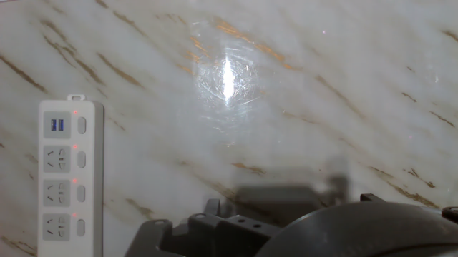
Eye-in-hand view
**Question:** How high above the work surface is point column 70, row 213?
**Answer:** Measured up from the work surface, point column 70, row 213 is at 31 mm.

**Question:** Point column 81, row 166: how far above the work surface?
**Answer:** Measured up from the work surface, point column 81, row 166 is at 31 mm.

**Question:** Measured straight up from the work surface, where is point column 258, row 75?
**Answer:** Relative to the work surface, the height of point column 258, row 75 is 0 mm.

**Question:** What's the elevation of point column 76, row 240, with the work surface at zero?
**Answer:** Point column 76, row 240 is 31 mm above the work surface.

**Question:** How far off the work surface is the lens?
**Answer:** The lens's height over the work surface is 429 mm.

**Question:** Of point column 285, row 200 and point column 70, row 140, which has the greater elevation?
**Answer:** Of point column 285, row 200 and point column 70, row 140, point column 70, row 140 is higher.

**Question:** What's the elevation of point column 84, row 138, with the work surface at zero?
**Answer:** Measured up from the work surface, point column 84, row 138 is at 29 mm.

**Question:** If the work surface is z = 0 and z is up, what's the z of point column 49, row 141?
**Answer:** Measured up from the work surface, point column 49, row 141 is at 30 mm.

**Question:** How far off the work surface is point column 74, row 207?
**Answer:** Point column 74, row 207 is 31 mm above the work surface.

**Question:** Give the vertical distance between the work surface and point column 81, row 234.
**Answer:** Measured up from the work surface, point column 81, row 234 is at 31 mm.

